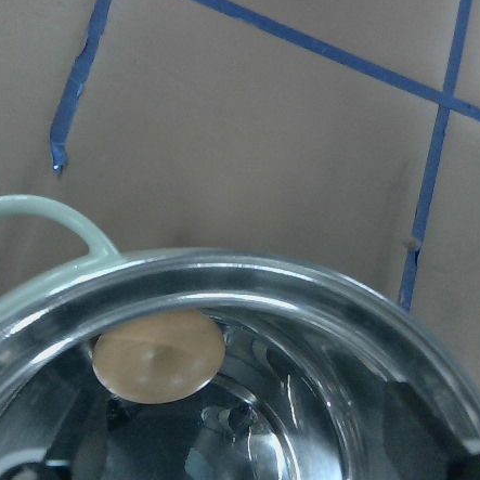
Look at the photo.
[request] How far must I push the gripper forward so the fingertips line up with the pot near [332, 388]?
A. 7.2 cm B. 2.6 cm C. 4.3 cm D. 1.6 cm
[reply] A
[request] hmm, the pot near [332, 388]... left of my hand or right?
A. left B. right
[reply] B
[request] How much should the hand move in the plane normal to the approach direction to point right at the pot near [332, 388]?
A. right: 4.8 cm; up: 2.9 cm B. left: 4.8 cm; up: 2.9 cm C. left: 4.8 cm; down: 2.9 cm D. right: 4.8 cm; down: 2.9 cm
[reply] D
